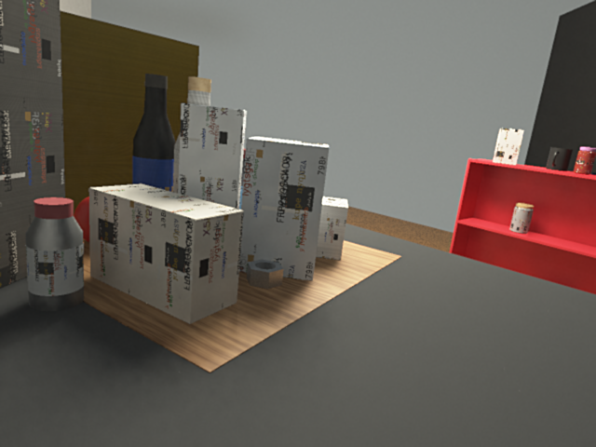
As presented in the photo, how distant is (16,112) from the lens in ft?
1.282

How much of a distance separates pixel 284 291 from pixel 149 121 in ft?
1.038

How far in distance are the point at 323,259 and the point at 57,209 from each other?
1.145 feet

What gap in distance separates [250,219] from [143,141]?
21.3 centimetres

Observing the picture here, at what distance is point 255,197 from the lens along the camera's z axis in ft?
1.604

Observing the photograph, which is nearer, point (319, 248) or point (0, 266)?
point (0, 266)

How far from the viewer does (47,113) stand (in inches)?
16.88

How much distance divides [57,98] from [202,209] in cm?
21.4

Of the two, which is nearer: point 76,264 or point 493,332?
point 76,264

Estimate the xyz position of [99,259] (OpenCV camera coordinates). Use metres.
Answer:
(-0.211, 0.038, 0.437)

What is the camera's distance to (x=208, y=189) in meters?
0.488

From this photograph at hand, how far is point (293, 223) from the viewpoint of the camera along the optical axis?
0.493 metres

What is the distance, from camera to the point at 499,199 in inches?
85.30

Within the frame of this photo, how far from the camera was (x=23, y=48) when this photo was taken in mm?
389

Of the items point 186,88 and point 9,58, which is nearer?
point 9,58

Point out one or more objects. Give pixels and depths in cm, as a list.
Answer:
- nut (264, 276): 46.7 cm
- bottle (54, 256): 35.9 cm
- box (282, 204): 48.9 cm

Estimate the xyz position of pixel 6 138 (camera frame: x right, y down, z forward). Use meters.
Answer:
(-0.272, -0.079, 0.383)

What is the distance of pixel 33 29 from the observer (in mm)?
398
